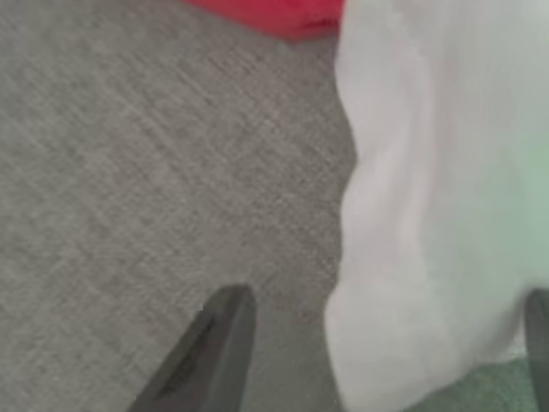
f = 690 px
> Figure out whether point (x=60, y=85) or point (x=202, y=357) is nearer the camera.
Point (x=202, y=357) is nearer the lens.
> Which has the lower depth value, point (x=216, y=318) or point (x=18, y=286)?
That would be point (x=216, y=318).
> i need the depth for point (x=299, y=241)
Roughly 12.1cm.
